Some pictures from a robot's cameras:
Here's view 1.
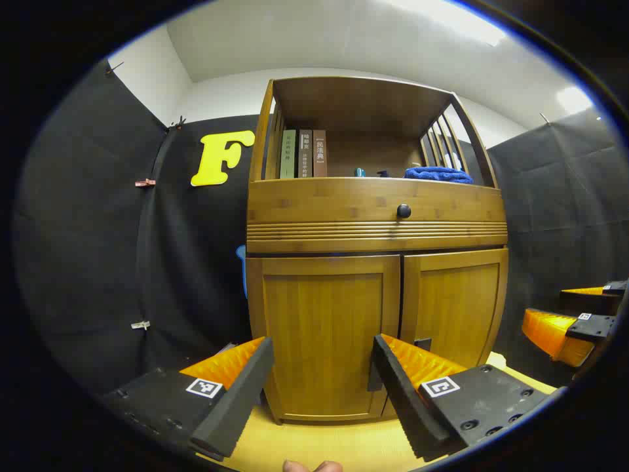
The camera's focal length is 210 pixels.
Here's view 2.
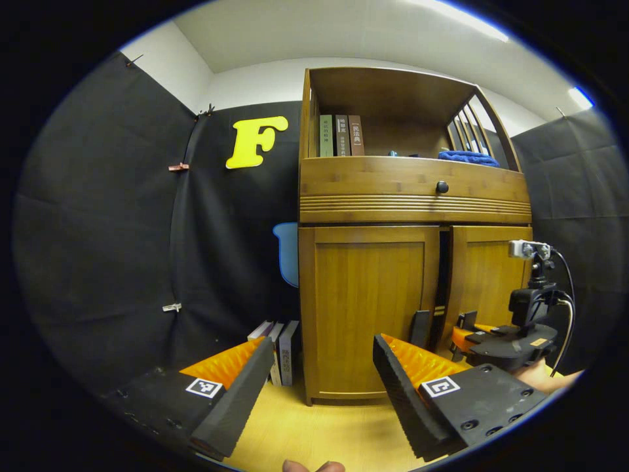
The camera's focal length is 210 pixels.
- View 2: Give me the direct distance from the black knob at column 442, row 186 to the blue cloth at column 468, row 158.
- 22.3cm.
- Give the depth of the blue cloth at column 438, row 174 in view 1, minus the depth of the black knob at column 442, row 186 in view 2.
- 9.7cm.
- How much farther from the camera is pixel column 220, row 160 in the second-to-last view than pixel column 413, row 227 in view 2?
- 47.1cm.
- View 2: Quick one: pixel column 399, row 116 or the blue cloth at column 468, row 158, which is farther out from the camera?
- Pixel column 399, row 116.
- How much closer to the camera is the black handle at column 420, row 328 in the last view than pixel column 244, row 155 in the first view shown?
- 51.8cm.
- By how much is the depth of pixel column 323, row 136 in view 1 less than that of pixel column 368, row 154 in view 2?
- 14.2cm.
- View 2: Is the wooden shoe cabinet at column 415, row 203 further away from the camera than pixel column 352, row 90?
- No.
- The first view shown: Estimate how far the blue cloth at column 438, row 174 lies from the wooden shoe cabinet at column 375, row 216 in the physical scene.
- 25.8cm.
